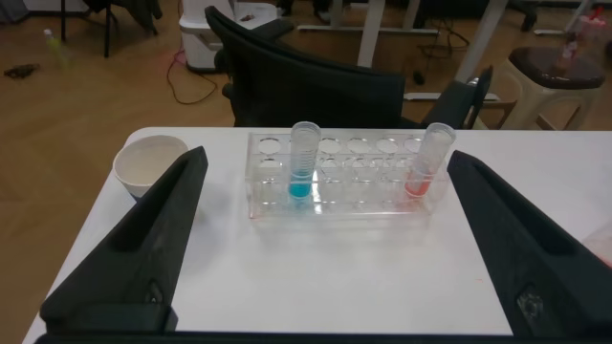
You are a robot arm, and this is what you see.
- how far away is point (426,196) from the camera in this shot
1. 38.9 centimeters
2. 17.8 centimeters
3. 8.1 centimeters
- 1
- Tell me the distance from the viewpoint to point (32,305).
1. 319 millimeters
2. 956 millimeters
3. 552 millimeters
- 2
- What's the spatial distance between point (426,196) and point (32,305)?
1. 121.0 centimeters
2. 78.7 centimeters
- 1
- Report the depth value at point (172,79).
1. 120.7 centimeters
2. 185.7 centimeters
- 2
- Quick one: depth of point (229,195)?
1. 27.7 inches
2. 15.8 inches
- 2
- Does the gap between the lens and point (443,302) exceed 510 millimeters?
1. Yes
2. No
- 2
